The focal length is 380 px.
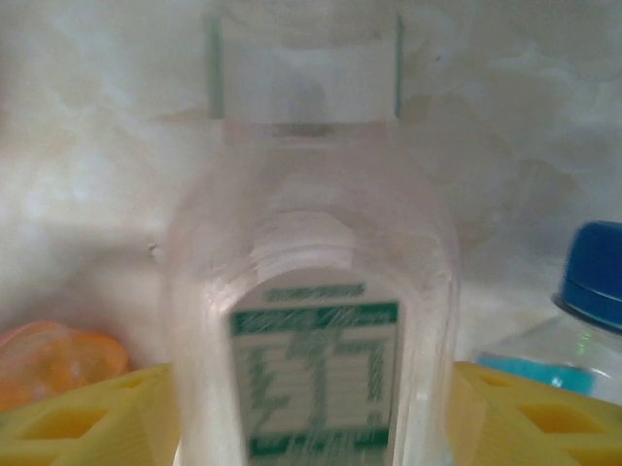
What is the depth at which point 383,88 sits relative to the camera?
4.33 inches

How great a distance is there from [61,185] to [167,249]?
3.9 centimetres

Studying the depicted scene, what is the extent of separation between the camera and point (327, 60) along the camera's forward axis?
0.356ft

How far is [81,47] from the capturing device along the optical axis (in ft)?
0.360

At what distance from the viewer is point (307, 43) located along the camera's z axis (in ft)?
0.352

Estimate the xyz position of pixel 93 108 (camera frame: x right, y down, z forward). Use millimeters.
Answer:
(-65, -39, 114)

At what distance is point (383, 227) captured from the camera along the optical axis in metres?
0.120

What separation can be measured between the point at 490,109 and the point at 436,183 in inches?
1.01

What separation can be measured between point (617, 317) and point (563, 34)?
0.077 m

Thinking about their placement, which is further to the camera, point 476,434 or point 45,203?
point 45,203

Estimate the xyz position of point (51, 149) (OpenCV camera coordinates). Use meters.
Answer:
(-0.081, -0.027, 0.118)

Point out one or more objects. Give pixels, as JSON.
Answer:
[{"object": "clear green-labelled bottle", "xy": [311, 292]}]

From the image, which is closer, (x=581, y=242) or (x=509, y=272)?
(x=581, y=242)

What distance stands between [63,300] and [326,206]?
0.316 feet

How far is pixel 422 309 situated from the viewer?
126 mm

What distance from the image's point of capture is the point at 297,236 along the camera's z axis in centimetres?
12.1

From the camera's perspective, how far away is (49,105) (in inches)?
4.49

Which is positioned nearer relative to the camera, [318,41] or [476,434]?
[476,434]
